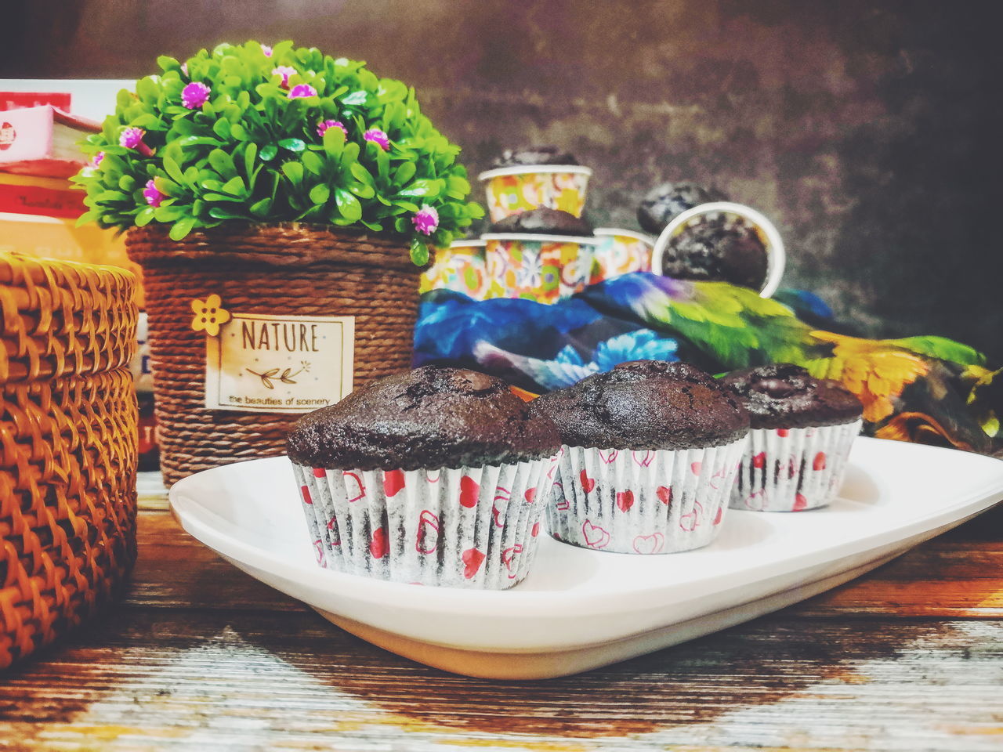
**what depth is the white paper cupcake liner at pixel (429,522) at
(Unit: centimetres) Reply in plain English.**
From where the picture was taken, the white paper cupcake liner at pixel (429,522) is about 25.5 cm away.

**what depth is the chocolate muffin in paper cup at pixel (426,480) at
(Unit: centimetres) Reply in plain English.**
From where the picture was taken, the chocolate muffin in paper cup at pixel (426,480) is about 25.1 cm away.

**what depth is the nature label at pixel (279,363) at
(Unit: centimetres) Reply in plain English.**
From where the picture was taken, the nature label at pixel (279,363) is about 35.0 cm away.

**what depth is the point at (258,254) at
(Unit: centimetres) Reply in plain English.**
From where the picture was taken, the point at (258,254) is about 33.7 cm away.

